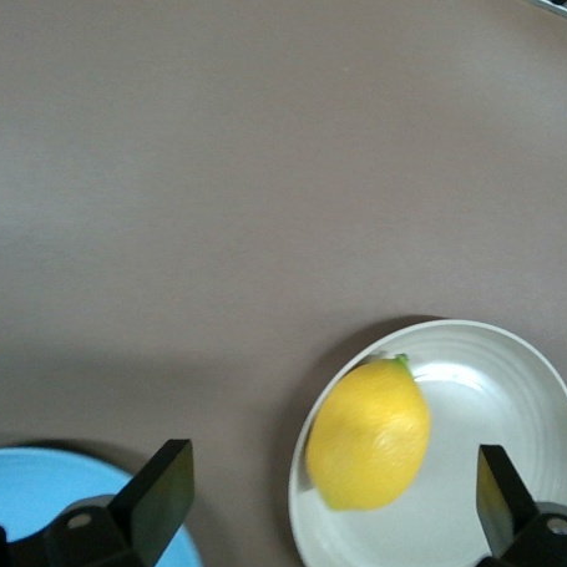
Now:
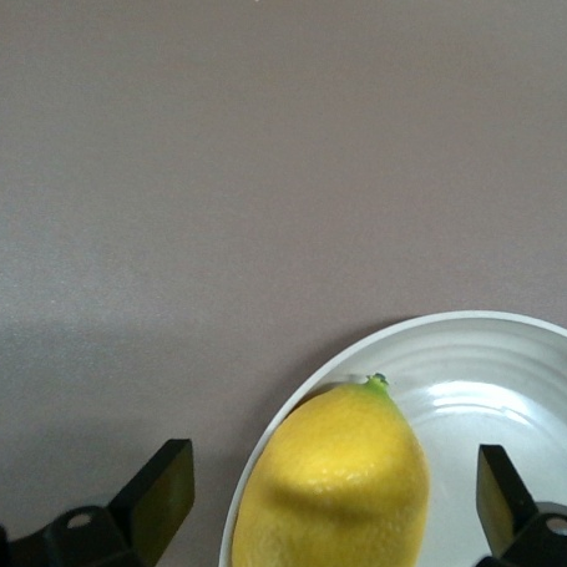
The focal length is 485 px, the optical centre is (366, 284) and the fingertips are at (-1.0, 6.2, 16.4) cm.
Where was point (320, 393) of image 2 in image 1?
[366, 362]
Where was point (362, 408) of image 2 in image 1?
[397, 376]
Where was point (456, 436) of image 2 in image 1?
[441, 396]
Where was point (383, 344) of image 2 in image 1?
[405, 335]
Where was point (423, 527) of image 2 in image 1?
[424, 449]
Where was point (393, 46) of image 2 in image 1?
[433, 117]
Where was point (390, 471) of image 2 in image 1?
[414, 415]
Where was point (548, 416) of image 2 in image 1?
[499, 389]
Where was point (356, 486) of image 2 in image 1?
[395, 422]
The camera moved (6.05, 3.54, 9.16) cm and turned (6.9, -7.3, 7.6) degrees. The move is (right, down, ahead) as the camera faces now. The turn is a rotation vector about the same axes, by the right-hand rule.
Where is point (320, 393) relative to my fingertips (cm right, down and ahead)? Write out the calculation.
Match in image 1: (366, 362)
Lens distortion: small
With the camera's turn undone = (366, 362) rotated by (-6.9, 7.3, -7.6) degrees = (444, 419)
Shift in x = 444 - 320 = 124 px
Pixels from centre = 444 - 366 = 78 px
Depth = (focal length * move right - pixels from centre * move ahead) / shift = (485 * 6.05 - 78 * 9.16) / 124 = (2934.25 - 714.48) / 124 = 2219.77 / 124 = 17.9 cm
Right of the camera = (x - centre x) * depth / focal length = (320 - 366) * 17.9 / 485 = -1.7 cm
Down from the camera = (y - centre y) * depth / focal length = (393 - 284) * 17.9 / 485 = 4.0 cm
Offset = (right, down, depth) - fingertips = (-1.7, 4.0, 17.9) - (-1.0, 6.2, 16.4) = (-0.7, -2.2, 1.5) cm
Between the fingers? no
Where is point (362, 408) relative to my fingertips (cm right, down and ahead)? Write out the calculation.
Match in image 1: (397, 376)
Lens distortion: small
With the camera's turn undone = (397, 376) rotated by (-6.9, 7.3, -7.6) degrees = (478, 431)
Shift in x = 478 - 362 = 116 px
Pixels from centre = 478 - 366 = 112 px
Depth = (focal length * move right - pixels from centre * move ahead) / shift = (485 * 6.05 - 112 * 9.16) / 116 = (2934.25 - 1025.92) / 116 = 1908.33 / 116 = 16.5 cm
Right of the camera = (x - centre x) * depth / focal length = (362 - 366) * 16.5 / 485 = -0.1 cm
Down from the camera = (y - centre y) * depth / focal length = (408 - 284) * 16.5 / 485 = 4.2 cm
Offset = (right, down, depth) - fingertips = (-0.1, 4.2, 16.5) - (-1.0, 6.2, 16.4) = (0.9, -2.0, 0.1) cm
Between the fingers? no
